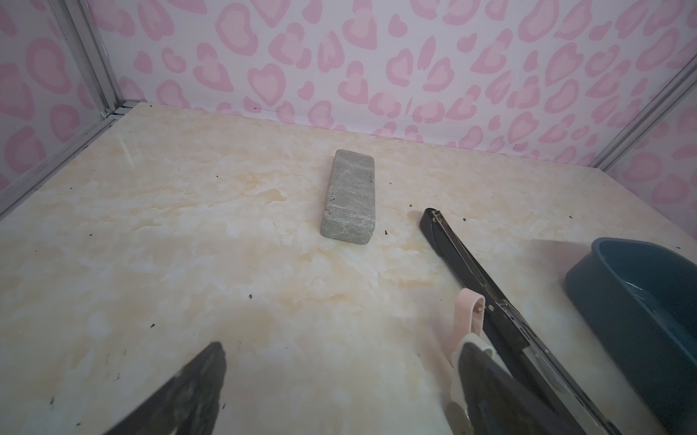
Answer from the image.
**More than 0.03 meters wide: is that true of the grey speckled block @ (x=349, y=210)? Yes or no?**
yes

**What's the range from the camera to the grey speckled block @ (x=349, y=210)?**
~307 millimeters

